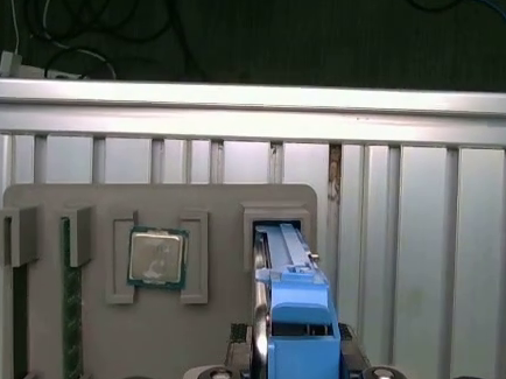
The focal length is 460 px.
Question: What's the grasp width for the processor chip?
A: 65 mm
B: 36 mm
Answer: B: 36 mm

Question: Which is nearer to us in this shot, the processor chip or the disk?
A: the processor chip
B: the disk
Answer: B: the disk

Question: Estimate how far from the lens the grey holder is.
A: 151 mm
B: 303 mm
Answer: B: 303 mm

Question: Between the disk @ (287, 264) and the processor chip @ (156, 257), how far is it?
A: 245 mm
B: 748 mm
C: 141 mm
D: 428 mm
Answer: C: 141 mm

